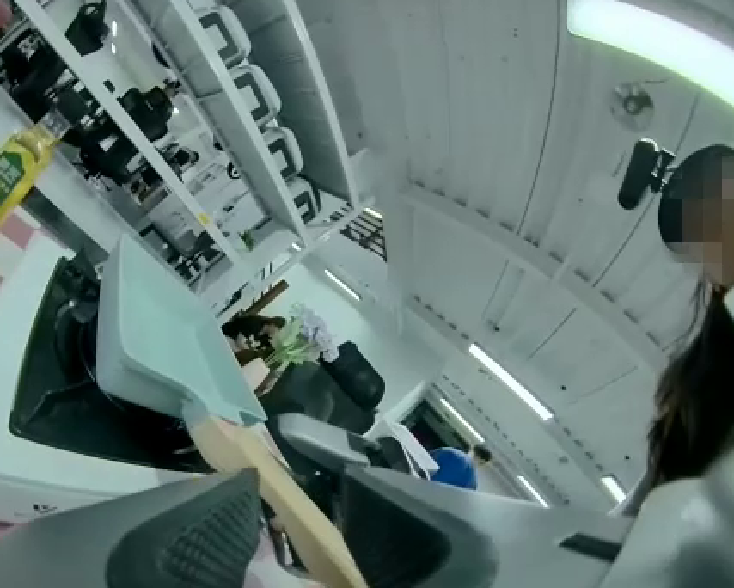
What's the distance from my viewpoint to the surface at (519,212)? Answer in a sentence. The surface at (519,212) sits about 1.99 m away.
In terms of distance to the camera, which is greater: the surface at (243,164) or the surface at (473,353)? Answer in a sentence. It's the surface at (473,353).
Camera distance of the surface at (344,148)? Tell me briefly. Looks like 1.41 m.
